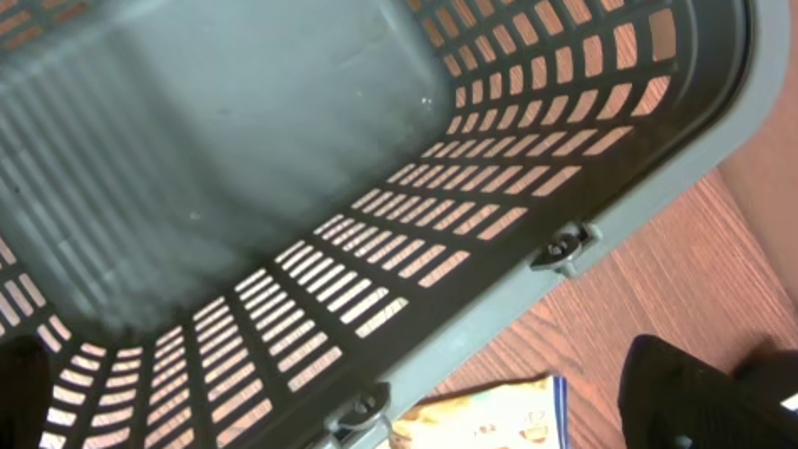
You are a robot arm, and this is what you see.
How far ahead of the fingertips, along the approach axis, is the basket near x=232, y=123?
0.337 meters.
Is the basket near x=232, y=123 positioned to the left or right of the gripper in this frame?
Left.
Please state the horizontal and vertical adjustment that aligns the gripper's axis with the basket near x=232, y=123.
0.076 meters to the left, 0.082 meters down.
